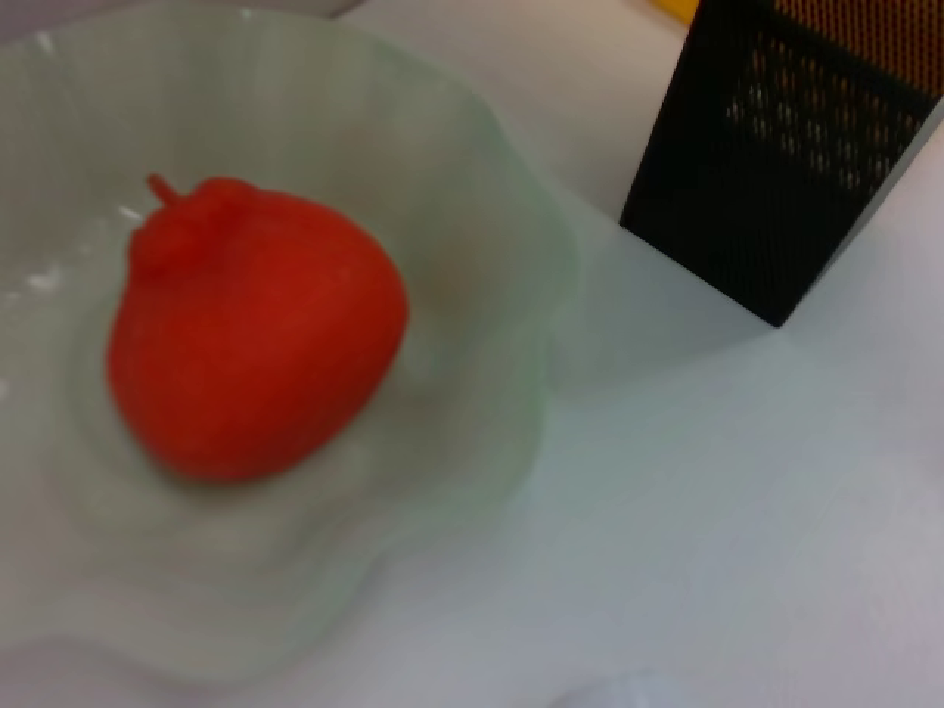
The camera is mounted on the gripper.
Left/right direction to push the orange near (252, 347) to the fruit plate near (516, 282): right.
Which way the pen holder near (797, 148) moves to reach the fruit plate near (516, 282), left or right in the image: left.
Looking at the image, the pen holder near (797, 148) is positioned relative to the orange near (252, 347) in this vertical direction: up.
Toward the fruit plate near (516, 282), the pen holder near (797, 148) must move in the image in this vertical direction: down.
